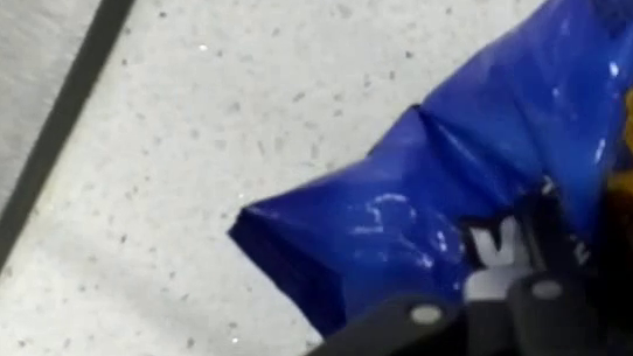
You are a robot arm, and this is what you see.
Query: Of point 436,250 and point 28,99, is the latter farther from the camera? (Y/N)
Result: Y
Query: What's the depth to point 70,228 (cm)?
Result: about 25.5 cm
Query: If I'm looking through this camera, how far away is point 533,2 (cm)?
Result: about 19.9 cm
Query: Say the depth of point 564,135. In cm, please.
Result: about 14.7 cm
